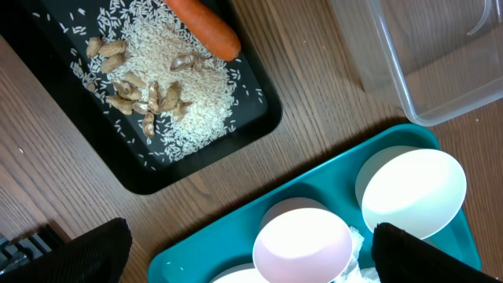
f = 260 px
Cutting the print down the middle and keeping only the right piece, would you still have most of the beige grainy food scraps at pixel (x=150, y=87)? -> no
If something struck the beige grainy food scraps at pixel (x=150, y=87) on its left as seen in the photo, would the beige grainy food scraps at pixel (x=150, y=87) move toward the middle or the edge of the frame? -> the middle
